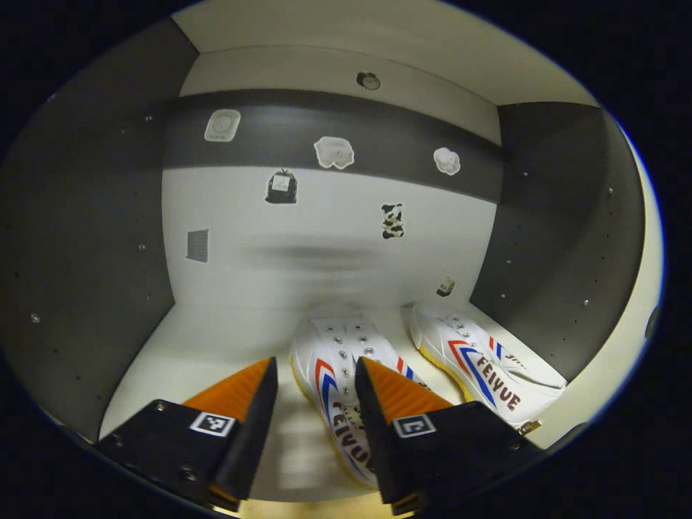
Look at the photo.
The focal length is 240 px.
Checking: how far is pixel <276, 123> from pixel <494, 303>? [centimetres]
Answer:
~43.8 centimetres
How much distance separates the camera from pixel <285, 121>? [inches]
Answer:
It's roughly 8.1 inches from the lens.
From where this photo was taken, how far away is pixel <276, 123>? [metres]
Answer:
It's roughly 0.204 metres from the lens.
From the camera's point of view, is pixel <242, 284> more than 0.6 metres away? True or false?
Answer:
false
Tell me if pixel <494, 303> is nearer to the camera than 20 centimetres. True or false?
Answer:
false
